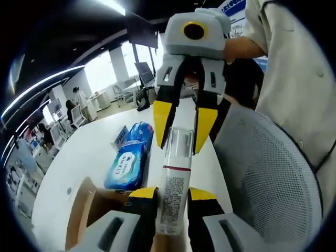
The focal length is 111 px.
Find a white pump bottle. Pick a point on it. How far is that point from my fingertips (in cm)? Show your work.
Where the fingertips would meet: pixel (171, 179), depth ≈ 12.4 cm
White pump bottle: pixel (172, 181), depth ≈ 9.5 cm
Forward = object depth − fingertip depth = 9.5 − 12.4 = -2.9 cm
Right of the fingertips ≈ 0.2 cm
Down from the fingertips ≈ -1.0 cm
Distance = √(forward² + right² + down²) = √((-2.9)² + 0.2² + (-1.0)²) = 3.1 cm
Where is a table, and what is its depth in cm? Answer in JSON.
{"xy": [89, 152], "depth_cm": 46.6}
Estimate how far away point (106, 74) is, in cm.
351.2
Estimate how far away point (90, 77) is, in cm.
336.6
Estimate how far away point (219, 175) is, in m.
0.265
